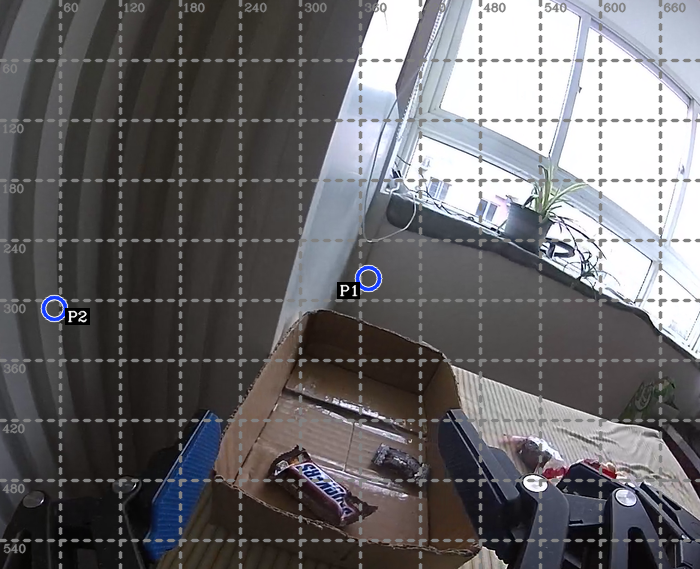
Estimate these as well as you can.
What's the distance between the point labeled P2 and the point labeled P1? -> 765 mm
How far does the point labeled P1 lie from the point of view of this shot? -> 894 mm
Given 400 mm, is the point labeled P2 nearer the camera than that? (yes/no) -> Yes
